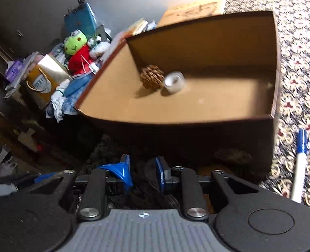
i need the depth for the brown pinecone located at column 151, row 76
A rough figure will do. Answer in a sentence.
The depth of the brown pinecone located at column 151, row 76 is 34 cm.
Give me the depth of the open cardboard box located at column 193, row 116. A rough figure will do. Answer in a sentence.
Relative to the camera, the open cardboard box located at column 193, row 116 sits at a depth of 29 cm.
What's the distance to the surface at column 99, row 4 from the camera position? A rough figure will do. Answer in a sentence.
The range from the camera to the surface at column 99, row 4 is 69 cm.
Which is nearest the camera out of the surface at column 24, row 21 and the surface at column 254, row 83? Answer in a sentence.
Of the surface at column 24, row 21 and the surface at column 254, row 83, the shallower in depth is the surface at column 254, row 83.
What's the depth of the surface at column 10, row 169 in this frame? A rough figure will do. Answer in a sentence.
The distance between the lens and the surface at column 10, row 169 is 140 cm.
